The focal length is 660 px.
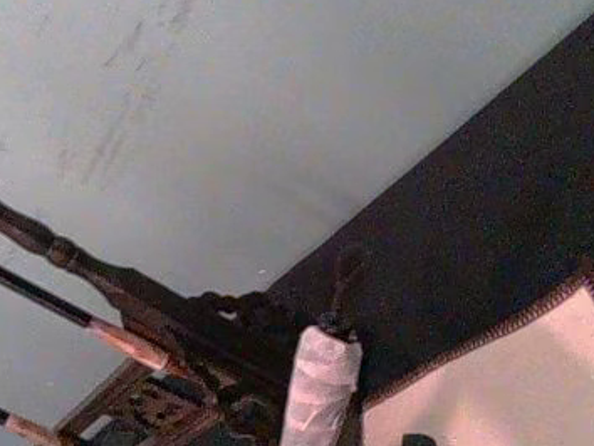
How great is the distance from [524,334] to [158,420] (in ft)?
0.63

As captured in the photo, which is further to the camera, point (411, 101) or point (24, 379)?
point (24, 379)

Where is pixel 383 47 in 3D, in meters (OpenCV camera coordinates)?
(0.046, -0.096, 0.370)

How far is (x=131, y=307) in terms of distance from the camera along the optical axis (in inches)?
10.78

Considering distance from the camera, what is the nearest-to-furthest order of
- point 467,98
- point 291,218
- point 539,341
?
1. point 539,341
2. point 467,98
3. point 291,218

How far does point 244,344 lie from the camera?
296mm

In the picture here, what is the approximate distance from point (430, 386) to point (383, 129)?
6.78 inches

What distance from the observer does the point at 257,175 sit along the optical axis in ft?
1.44

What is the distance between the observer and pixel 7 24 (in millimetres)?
376

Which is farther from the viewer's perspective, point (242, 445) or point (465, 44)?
point (242, 445)

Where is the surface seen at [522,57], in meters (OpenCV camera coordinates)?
(0.120, -0.088, 0.367)

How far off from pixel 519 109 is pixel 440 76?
0.05 meters

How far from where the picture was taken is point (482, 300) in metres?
0.30

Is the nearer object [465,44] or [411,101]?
[465,44]

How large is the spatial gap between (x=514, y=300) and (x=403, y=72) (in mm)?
156

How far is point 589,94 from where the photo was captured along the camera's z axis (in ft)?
1.01

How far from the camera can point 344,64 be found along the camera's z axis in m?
0.38

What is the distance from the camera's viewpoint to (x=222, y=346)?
28.6cm

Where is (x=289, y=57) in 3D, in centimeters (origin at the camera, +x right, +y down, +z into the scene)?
(-0.5, -9.3, 37.8)

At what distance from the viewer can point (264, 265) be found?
0.50 metres

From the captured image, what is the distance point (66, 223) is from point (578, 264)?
14.13 inches

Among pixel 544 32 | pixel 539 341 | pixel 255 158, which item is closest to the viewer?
pixel 539 341

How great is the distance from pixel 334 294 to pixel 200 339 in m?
0.15
